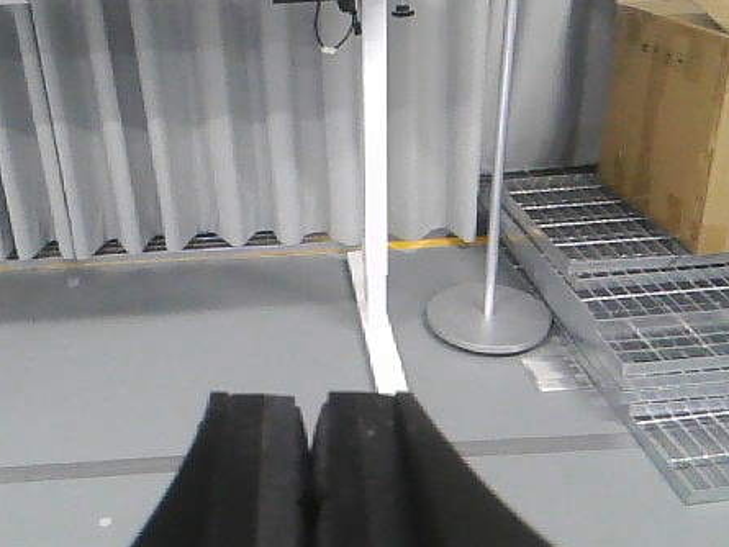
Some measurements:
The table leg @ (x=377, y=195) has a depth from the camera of 5.5 feet.
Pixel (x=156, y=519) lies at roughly 0.3 feet from the camera.
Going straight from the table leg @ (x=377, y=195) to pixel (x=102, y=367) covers 2.3 feet.
